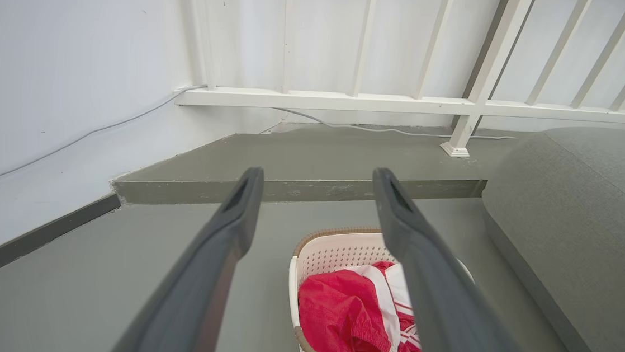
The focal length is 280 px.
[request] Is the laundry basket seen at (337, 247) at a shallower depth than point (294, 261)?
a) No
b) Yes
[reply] a
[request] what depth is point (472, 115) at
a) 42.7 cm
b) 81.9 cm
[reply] b
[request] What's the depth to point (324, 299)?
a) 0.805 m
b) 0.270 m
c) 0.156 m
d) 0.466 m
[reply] d
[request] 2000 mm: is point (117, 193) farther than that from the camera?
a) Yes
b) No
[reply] b
